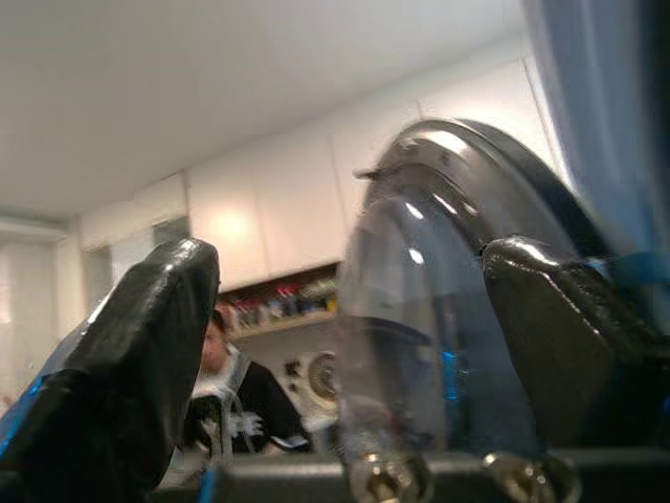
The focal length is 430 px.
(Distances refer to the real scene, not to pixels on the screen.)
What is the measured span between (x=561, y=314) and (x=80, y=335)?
0.08 meters

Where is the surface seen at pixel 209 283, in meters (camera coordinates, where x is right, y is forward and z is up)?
(-0.026, 0.089, -0.008)

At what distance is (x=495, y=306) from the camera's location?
0.10m

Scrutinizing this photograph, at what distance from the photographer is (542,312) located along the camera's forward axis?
2.96 inches

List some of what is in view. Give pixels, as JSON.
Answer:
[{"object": "person", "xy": [237, 408]}]

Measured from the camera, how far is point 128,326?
0.201ft

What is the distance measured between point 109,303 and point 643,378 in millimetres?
79

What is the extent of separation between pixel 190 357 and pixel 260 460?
0.099ft

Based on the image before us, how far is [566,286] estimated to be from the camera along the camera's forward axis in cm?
7.1

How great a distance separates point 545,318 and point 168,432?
0.07 metres

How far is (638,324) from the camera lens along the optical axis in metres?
0.06

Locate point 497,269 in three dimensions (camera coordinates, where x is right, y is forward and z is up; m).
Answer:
(0.035, 0.092, -0.005)

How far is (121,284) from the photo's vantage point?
72mm

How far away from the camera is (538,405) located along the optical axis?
0.08m

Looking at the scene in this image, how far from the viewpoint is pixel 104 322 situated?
0.205 feet
